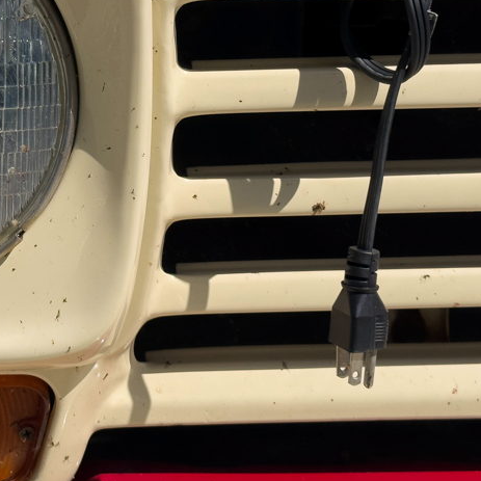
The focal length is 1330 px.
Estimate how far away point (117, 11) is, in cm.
57.4
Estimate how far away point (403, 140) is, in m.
0.747
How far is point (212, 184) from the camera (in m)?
0.648
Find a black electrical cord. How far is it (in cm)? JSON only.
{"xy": [362, 259], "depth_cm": 62.3}
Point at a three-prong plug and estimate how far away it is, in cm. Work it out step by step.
Pixel: (358, 319)
Edges: (356, 384), (362, 249)
Size in the image = √((362 - 356)² + (384 - 249)²) = 135 px
Physical size ≈ 6.3 cm
Depth = focal length × physical size / size in the image = 1330 × 6.3 / 135 = 62.1 cm
